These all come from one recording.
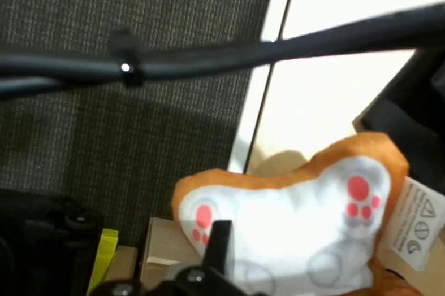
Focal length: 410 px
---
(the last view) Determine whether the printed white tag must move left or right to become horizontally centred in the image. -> Left
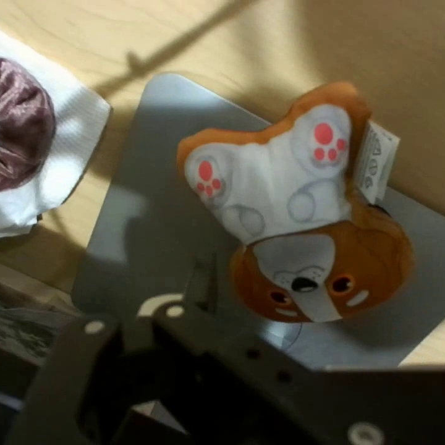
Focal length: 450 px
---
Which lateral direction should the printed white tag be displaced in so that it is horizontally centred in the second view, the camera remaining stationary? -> Left
